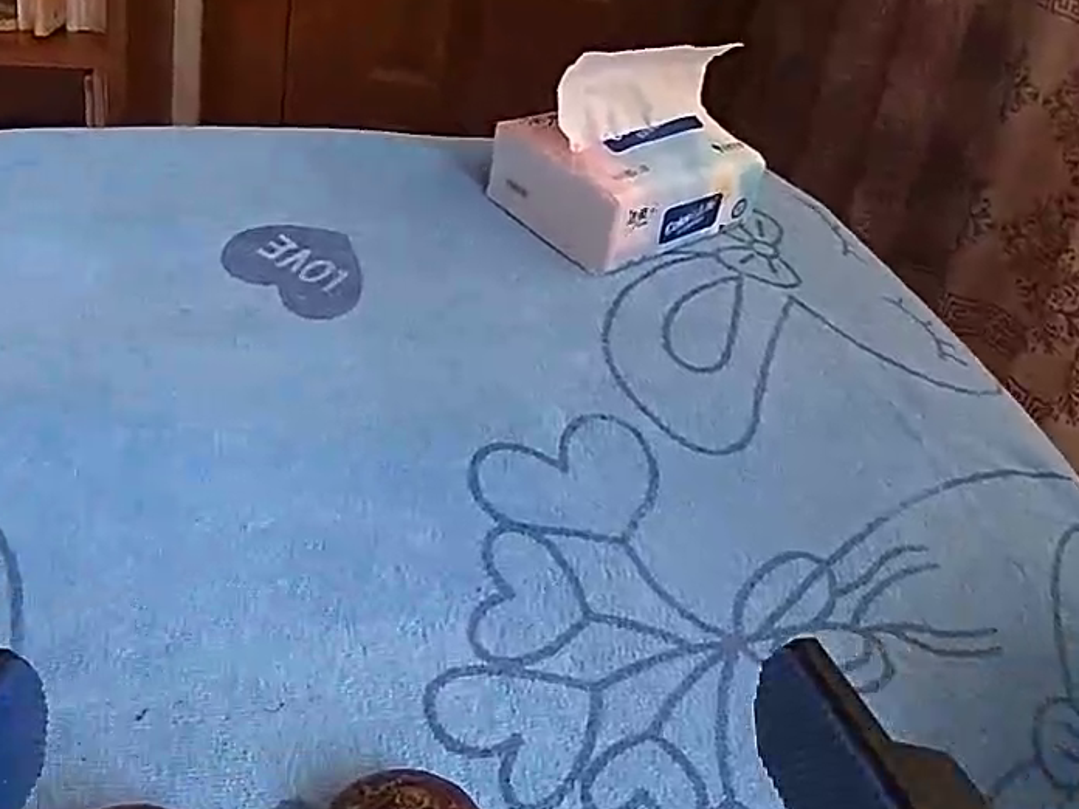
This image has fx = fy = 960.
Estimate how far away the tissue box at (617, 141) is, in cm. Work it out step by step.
True span: about 10.2 cm
Opposite edges: (597, 53), (643, 256)
Apparent span = sqrt((643 - 597)^2 + (256 - 53)^2) = 208 px
Depth = focal length * true span / apparent span = 960 * 10.2 / 208 = 47.1 cm
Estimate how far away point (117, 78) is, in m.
1.152
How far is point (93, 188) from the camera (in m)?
0.461
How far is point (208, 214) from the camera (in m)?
0.456
